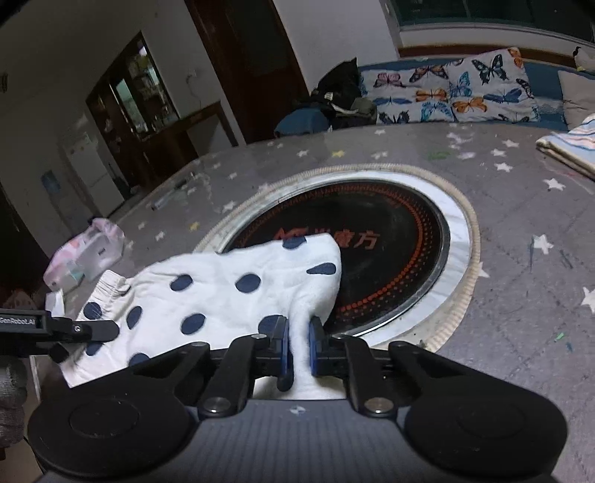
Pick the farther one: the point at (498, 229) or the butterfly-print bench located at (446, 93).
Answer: butterfly-print bench located at (446, 93)
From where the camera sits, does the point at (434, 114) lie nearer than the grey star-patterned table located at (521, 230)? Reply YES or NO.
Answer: NO
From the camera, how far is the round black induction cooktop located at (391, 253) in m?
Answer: 0.227
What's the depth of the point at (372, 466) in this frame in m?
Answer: 0.037
